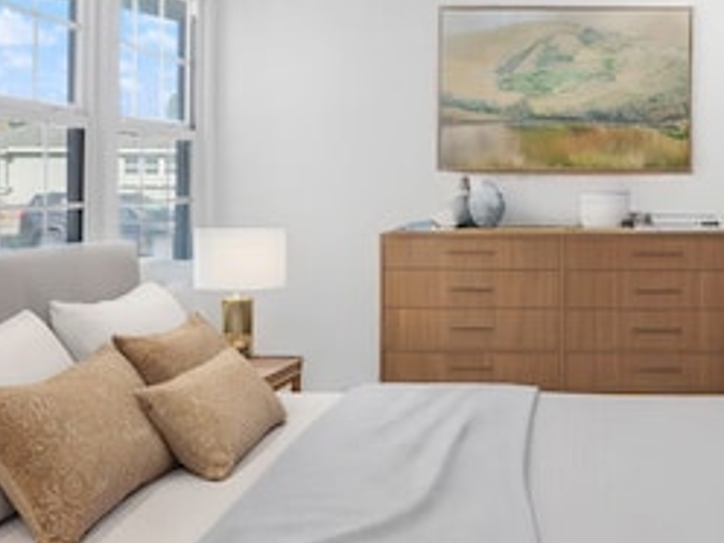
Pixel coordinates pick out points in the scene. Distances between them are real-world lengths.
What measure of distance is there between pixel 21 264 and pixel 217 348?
0.58 m

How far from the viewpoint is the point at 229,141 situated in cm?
488

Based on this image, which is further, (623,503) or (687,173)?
(687,173)

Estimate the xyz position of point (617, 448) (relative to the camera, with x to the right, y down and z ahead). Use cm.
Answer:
(68, 47, 253)

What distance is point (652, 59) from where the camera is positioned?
4404mm

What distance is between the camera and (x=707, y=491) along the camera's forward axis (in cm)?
214

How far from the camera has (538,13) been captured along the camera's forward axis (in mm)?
4509

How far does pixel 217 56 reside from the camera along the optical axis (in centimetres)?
482

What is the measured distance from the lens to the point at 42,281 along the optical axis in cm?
304

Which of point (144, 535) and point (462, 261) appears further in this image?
point (462, 261)

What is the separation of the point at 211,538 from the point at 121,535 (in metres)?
0.24

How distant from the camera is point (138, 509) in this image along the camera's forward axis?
2303 mm

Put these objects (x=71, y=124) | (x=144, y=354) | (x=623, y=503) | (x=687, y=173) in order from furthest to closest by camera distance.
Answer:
(x=687, y=173), (x=71, y=124), (x=144, y=354), (x=623, y=503)

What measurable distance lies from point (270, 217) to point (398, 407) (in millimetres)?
2127

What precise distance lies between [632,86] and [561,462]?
255 cm

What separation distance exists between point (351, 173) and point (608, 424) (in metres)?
2.33

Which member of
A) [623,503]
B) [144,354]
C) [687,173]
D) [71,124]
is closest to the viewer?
[623,503]

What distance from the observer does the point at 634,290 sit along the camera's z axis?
4131 mm

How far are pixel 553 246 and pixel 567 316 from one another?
0.32 m

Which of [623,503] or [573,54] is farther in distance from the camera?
[573,54]

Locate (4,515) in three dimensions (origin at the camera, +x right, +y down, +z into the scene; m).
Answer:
(-0.72, 0.50, 2.29)

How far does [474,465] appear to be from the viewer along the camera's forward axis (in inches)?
92.7

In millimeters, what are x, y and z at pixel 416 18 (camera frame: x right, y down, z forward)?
(265, -1230, 4636)
